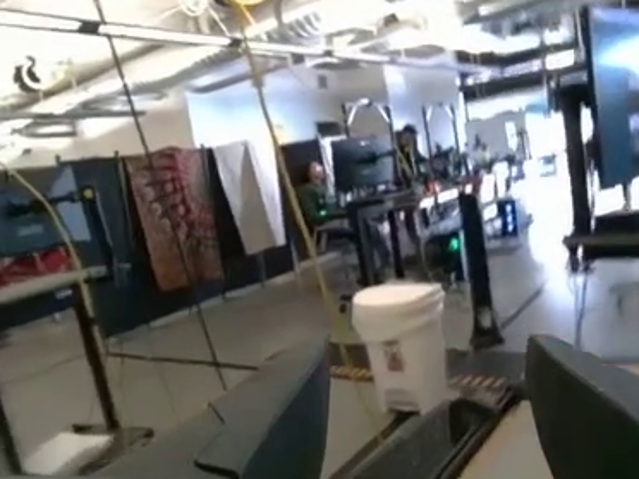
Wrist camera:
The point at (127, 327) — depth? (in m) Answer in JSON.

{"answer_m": 5.022}

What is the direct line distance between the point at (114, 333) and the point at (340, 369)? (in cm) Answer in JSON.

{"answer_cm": 233.6}

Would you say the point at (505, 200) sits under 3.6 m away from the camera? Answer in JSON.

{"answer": false}

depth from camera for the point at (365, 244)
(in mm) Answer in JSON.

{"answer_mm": 4610}

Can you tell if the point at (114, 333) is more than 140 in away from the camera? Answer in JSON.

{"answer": true}

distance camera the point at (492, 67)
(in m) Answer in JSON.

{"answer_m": 5.258}

